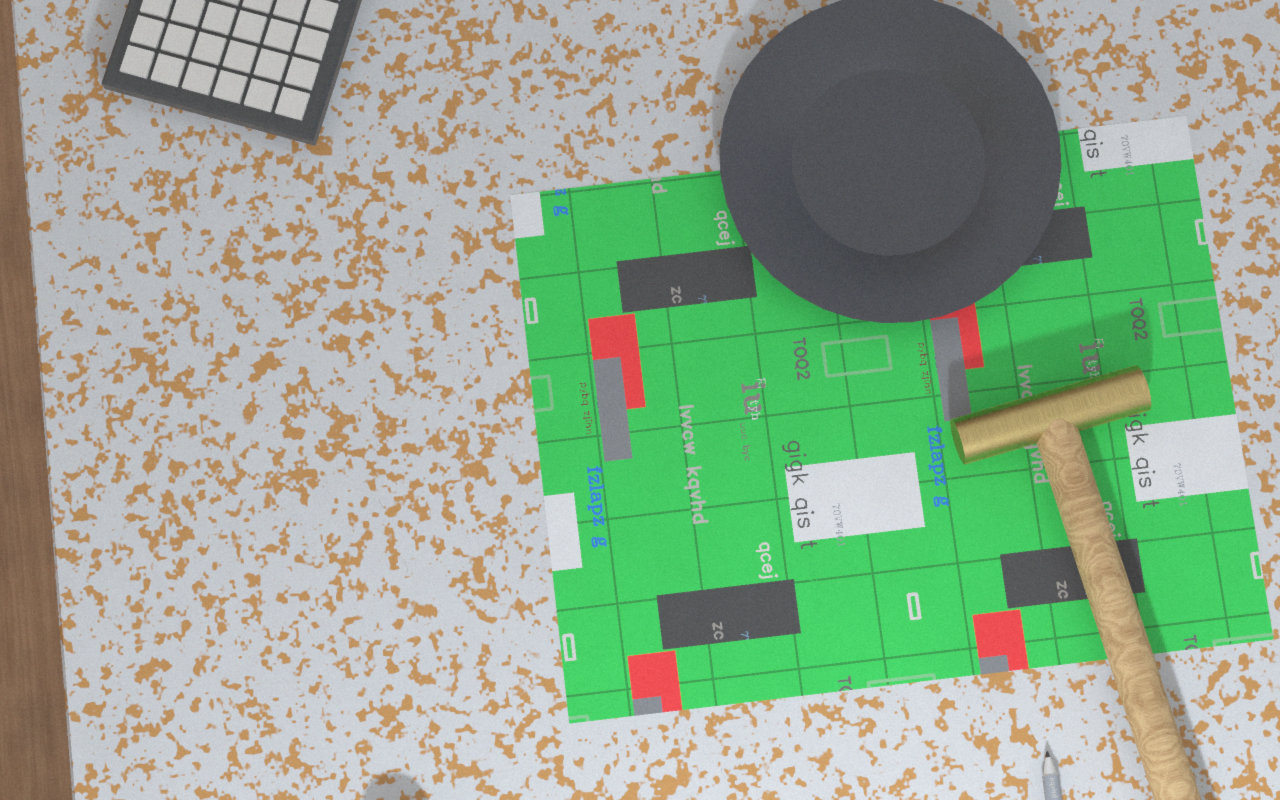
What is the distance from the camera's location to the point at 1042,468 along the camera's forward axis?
1401 mm

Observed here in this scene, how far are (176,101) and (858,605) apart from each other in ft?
1.612

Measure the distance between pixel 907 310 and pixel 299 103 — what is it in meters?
0.372

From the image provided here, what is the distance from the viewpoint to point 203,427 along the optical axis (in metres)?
1.411

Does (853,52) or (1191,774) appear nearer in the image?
(1191,774)

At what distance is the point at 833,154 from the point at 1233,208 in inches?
9.22

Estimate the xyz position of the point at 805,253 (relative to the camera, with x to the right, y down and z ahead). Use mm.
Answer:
(95, -84, 1415)

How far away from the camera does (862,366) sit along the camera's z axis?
4.636ft

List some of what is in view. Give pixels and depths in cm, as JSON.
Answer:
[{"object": "plate", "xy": [890, 159], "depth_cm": 143.2}]

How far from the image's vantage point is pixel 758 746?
1.373m

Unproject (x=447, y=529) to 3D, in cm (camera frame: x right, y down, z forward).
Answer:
(-10.9, 7.4, 139.8)

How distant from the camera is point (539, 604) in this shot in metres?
1.390

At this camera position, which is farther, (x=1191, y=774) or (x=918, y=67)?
(x=918, y=67)

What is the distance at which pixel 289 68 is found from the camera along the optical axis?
1433mm

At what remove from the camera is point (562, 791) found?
1.370 m

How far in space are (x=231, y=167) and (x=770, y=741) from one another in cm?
45.7

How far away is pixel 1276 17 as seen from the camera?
1450 millimetres
